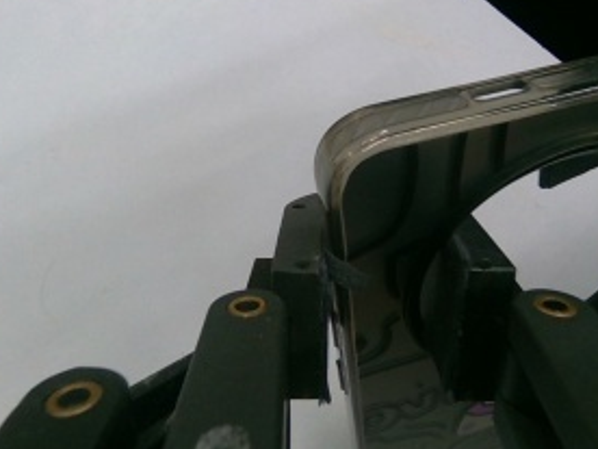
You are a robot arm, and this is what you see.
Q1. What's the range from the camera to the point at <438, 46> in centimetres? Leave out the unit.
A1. 38.8

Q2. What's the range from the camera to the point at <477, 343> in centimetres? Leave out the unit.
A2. 8.3

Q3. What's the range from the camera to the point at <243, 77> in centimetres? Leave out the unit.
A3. 31.3

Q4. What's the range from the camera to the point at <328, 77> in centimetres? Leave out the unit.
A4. 33.4

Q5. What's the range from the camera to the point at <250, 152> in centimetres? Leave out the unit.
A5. 28.4

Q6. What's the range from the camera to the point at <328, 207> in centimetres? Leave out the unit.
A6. 8.5

